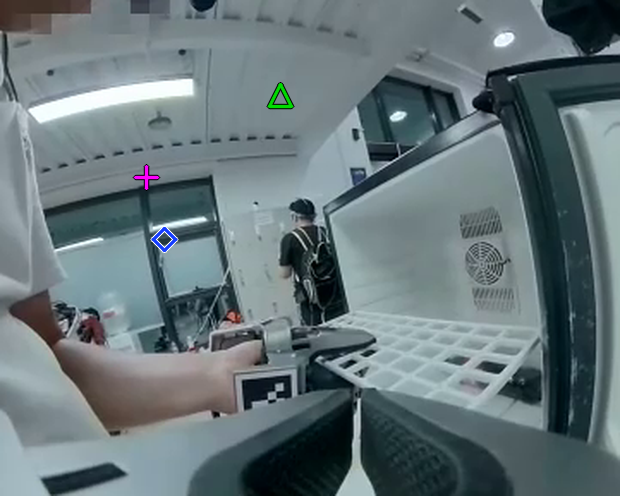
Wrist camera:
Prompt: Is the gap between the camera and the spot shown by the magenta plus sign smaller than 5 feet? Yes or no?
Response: No.

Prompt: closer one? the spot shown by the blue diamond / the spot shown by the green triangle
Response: The spot shown by the green triangle.

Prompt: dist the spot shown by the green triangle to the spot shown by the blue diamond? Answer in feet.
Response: About 7.1 feet.

